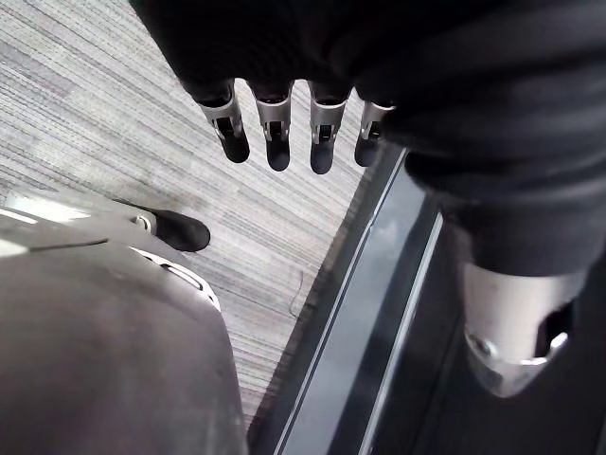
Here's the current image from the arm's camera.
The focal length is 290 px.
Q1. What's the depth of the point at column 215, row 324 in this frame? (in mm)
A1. It's 183 mm away.

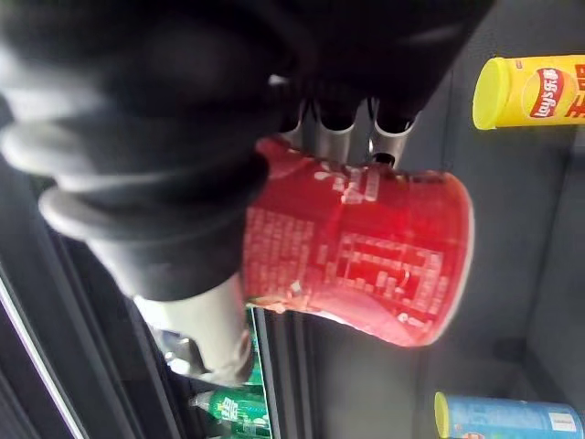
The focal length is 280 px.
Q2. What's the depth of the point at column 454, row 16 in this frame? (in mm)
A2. It's 57 mm away.

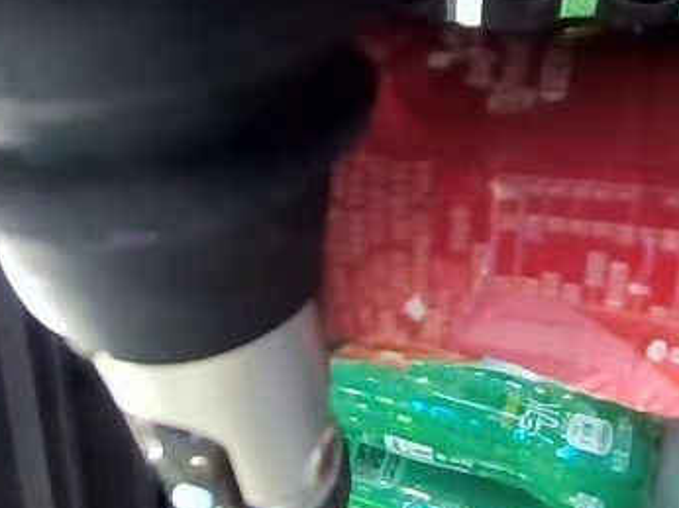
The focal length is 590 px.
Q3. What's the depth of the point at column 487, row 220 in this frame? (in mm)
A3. It's 89 mm away.

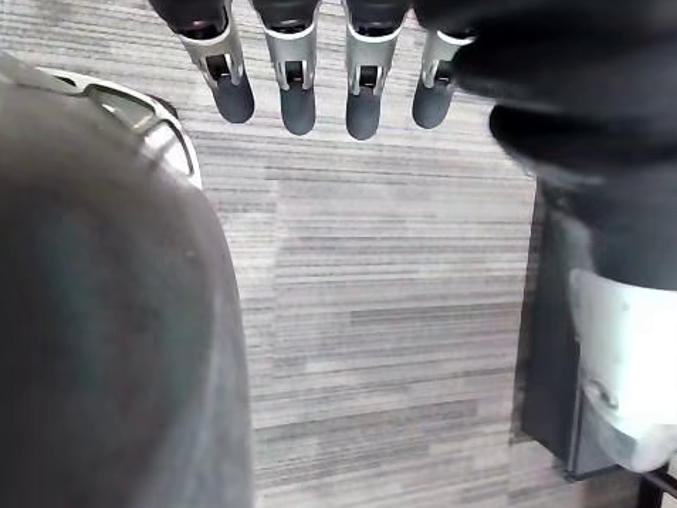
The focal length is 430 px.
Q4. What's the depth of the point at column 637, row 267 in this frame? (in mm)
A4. It's 73 mm away.

